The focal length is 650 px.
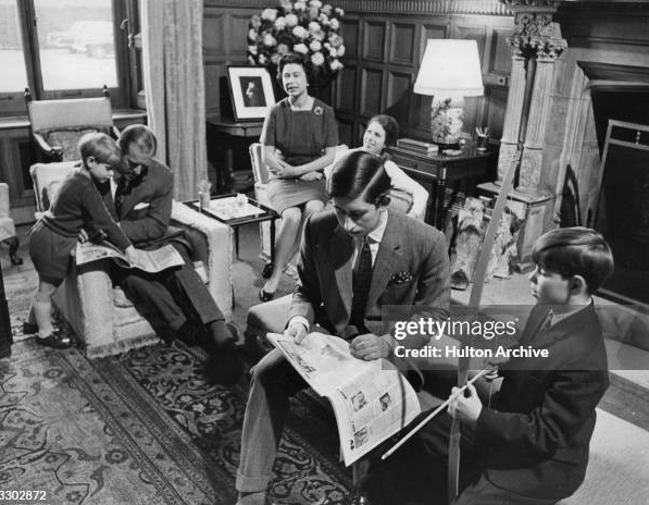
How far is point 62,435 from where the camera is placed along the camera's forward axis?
2.36 metres

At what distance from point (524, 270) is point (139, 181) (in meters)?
2.37

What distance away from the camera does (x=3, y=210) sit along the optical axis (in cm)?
368

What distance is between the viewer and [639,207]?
369cm

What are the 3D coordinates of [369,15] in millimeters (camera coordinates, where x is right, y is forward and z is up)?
(349, 5065, 1853)

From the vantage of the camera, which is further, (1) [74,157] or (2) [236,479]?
(1) [74,157]

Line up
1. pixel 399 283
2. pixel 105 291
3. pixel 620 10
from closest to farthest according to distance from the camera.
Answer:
pixel 399 283 < pixel 105 291 < pixel 620 10

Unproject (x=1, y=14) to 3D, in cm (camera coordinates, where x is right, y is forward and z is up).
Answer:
(-221, 442, 163)

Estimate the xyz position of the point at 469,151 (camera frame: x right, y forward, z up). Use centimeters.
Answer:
(96, 428, 67)

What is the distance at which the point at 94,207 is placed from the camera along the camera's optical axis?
276 cm

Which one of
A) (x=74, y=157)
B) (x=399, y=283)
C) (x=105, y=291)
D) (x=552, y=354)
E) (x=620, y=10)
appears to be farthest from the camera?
(x=74, y=157)

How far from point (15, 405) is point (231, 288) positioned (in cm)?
107

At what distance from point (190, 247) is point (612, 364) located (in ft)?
6.43

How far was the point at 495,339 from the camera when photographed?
2192mm

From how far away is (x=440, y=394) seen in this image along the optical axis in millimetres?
2061

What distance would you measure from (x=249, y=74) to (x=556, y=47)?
2.40m

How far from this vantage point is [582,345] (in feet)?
4.69

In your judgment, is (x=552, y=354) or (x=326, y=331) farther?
(x=326, y=331)

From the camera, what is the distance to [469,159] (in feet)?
13.5

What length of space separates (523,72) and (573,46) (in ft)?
0.99

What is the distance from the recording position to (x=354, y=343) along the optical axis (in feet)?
6.14

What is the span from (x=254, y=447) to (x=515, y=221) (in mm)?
2532

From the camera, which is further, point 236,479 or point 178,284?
point 178,284
